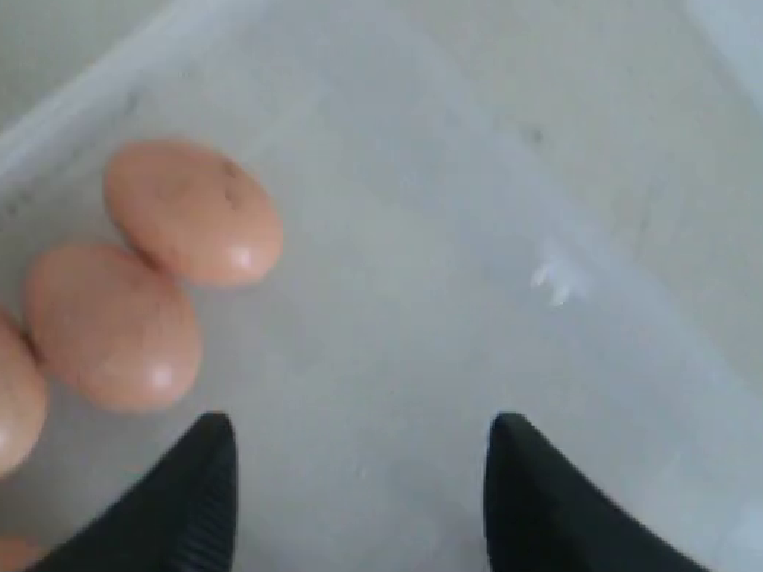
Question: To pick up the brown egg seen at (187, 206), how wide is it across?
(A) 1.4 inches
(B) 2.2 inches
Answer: (B) 2.2 inches

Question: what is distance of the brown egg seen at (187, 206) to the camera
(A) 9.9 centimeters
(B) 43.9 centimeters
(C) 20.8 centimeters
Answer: (C) 20.8 centimeters

